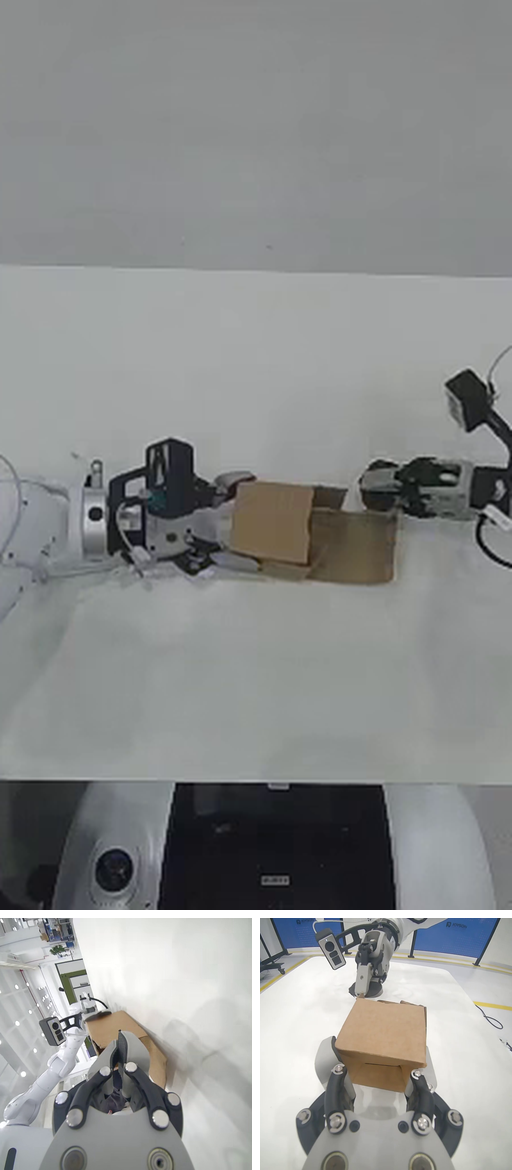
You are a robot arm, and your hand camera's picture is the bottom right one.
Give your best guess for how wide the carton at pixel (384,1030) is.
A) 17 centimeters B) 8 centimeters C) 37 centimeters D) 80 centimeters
B) 8 centimeters
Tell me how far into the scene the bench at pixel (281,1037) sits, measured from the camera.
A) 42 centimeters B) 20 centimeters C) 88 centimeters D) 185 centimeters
B) 20 centimeters
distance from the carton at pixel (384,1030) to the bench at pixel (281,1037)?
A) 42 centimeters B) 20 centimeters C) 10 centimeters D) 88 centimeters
B) 20 centimeters
